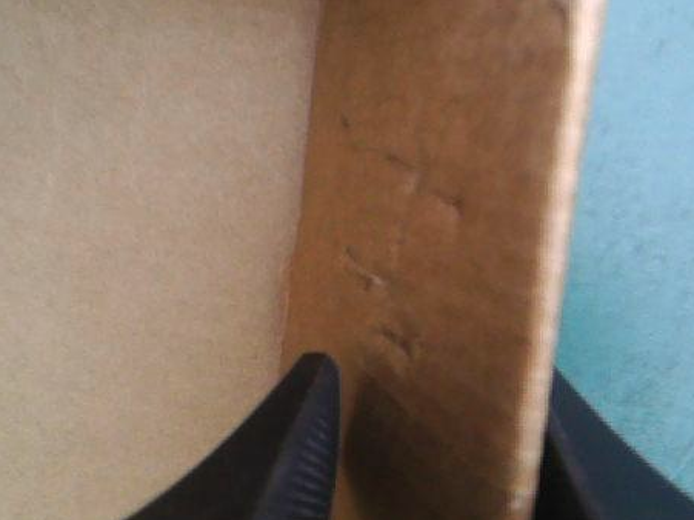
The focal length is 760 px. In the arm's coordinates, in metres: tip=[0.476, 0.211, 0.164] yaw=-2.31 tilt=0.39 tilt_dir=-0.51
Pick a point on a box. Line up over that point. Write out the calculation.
Box: pixel (191, 183)
Going straight down, the gripper lands at: (443, 342)
Error right in the picture ≈ -0.065 m
Error up in the picture ≈ 0.038 m
Picture right, in the arm's axes = (cos(yaw), sin(yaw)) = (cos(-2.31), sin(-2.31)) = (-0.674, -0.739)
Picture up, in the arm's axes = (-sin(yaw), cos(yaw)) = (0.739, -0.674)
Move = error right × picture right + error up × picture up = -0.065 × (-0.674, -0.739) + 0.038 × (0.739, -0.674) = (0.072, 0.022) m
New position = tip + move = (0.476, 0.211) + (0.072, 0.022) = (0.548, 0.233) m
Length of the move = √(0.072² + 0.022²) = 0.075 m
Lined up already (within 0.02 m)? 0.075 ≥ 0.02, so no
